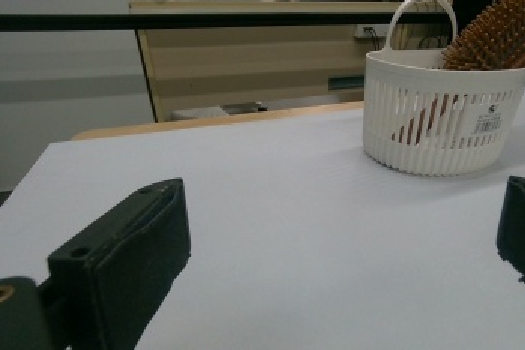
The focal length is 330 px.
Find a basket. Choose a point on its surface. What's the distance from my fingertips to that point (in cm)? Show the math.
Where the fingertips would meet: pixel (335, 191), depth ≈ 11.4 cm
Basket: pixel (440, 125), depth ≈ 28.3 cm
Forward = object depth - fingertip depth = 28.3 - 11.4 = 16.9 cm
Right of the fingertips ≈ 10.5 cm
Down from the fingertips ≈ -4.6 cm
Total distance = √(forward² + right² + down²) = √(16.9² + 10.5² + (-4.6)²) = 20.4 cm
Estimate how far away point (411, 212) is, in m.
0.262
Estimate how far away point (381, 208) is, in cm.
26.7
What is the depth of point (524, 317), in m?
0.177
